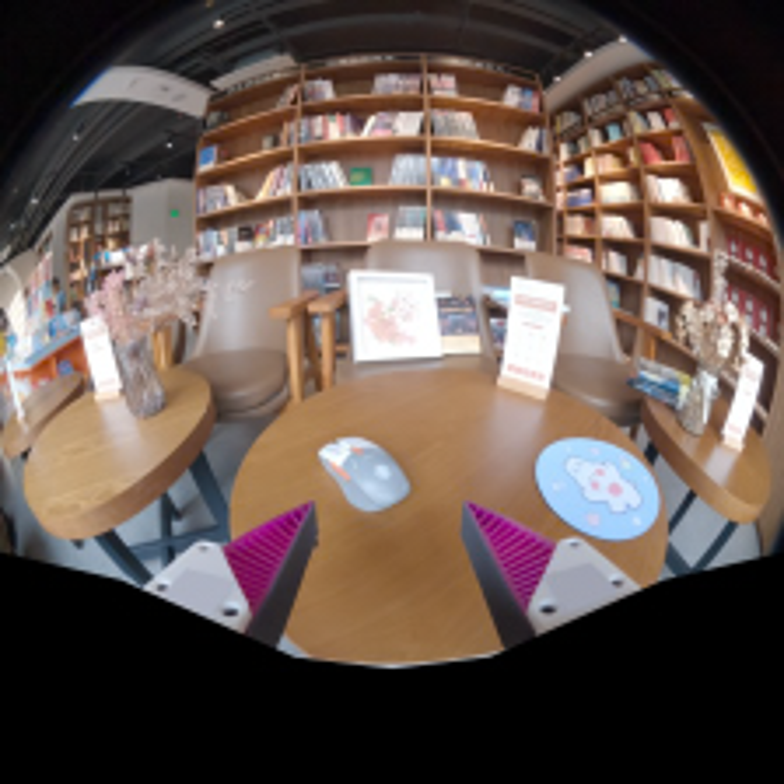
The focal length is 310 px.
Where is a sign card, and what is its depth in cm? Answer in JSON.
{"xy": [533, 306], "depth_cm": 49.8}
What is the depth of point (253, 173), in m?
1.68
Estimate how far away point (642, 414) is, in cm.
53.8
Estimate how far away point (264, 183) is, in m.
1.74
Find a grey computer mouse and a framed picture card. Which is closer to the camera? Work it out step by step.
Grey computer mouse: pixel (365, 474), depth ~ 31.9 cm
Framed picture card: pixel (393, 313), depth ~ 96.3 cm
Compare the depths: 31.9 < 96.3
Closer: grey computer mouse
